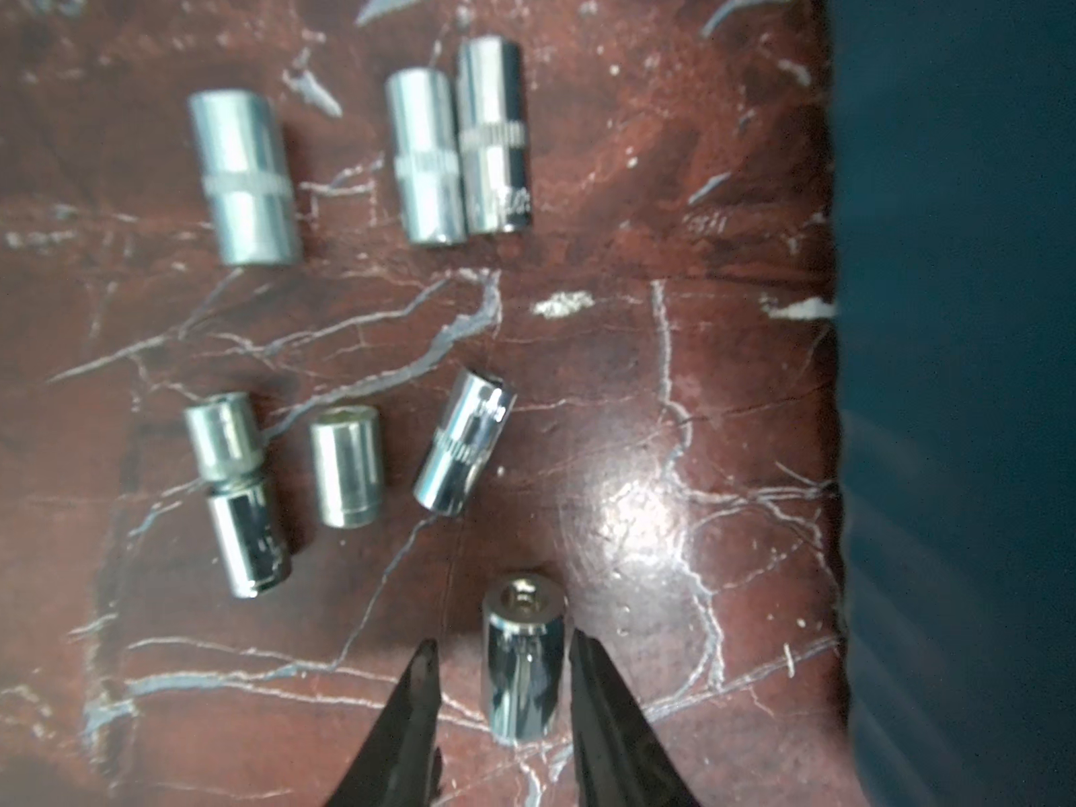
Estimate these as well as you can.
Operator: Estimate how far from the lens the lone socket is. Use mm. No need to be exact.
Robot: approximately 87 millimeters
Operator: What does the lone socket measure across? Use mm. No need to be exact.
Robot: approximately 16 millimeters
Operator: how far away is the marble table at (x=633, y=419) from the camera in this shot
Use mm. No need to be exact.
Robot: approximately 95 millimeters
